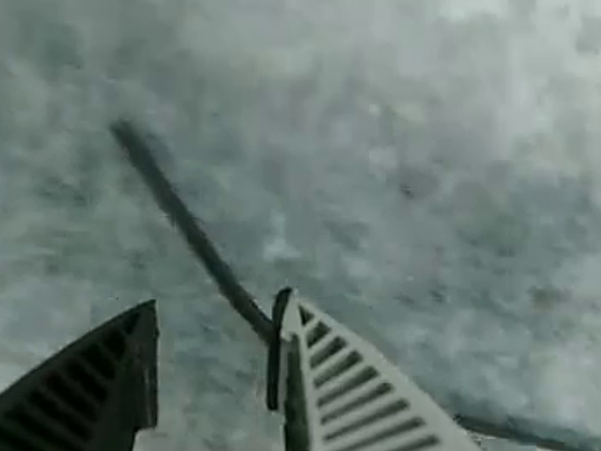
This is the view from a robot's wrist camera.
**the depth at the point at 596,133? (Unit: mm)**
roughly 145mm

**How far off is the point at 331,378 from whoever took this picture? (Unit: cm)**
roughly 10.9cm

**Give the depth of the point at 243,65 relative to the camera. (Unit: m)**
roughly 0.135m

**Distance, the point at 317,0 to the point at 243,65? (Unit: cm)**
roughly 1.6cm

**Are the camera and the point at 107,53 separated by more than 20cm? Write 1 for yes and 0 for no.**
0

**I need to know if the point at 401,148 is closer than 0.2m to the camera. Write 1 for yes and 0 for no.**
1

